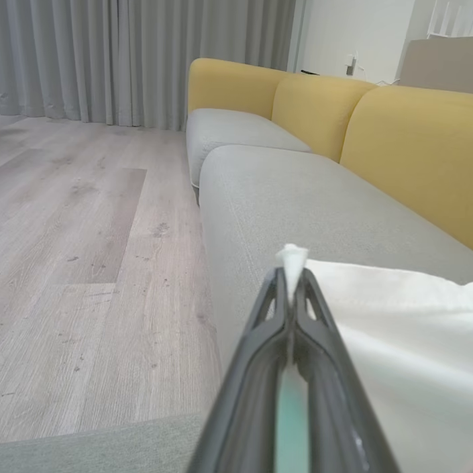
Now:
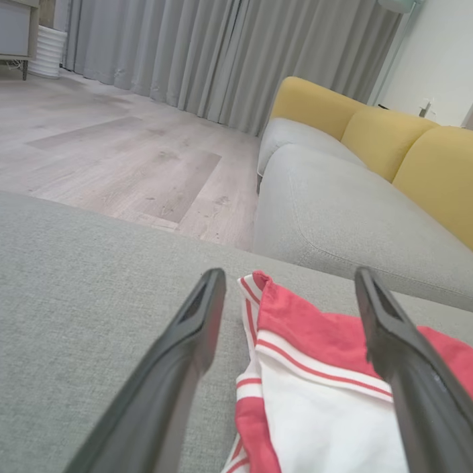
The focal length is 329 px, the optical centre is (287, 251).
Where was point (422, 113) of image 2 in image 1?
[349, 70]
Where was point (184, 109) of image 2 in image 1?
[90, 120]
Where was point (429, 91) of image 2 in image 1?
[351, 46]
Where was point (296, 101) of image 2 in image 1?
[211, 85]
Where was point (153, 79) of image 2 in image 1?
[44, 95]
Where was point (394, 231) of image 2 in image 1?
[377, 259]
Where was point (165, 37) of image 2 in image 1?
[42, 44]
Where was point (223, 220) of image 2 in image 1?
[169, 257]
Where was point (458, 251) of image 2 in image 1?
[449, 255]
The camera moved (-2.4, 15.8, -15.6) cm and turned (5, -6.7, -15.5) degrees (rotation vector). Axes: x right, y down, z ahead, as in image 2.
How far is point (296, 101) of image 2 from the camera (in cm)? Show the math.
Same point in image 1: (211, 85)
Lens distortion: small
Corrected for the turn = (211, 85) rotated by (-5, 6.7, 15.5) degrees = (293, 113)
Shift in y = 113 − 101 = 12 px
Pixels from centre = 113 − 251 = -138 px
Depth = (focal length × move down − pixels from centre × move ahead) ÷ shift = (329 × 15.8 − (-138) × (-15.6)) ÷ 12 = (5198.2 − 2152.8) ÷ 12 = 3045.4 ÷ 12 = 253.8 cm
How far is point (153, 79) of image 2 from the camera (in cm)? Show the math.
Same point in image 1: (44, 95)
Lens distortion: too large to triangulate
Estimated depth ≈ 320.4 cm
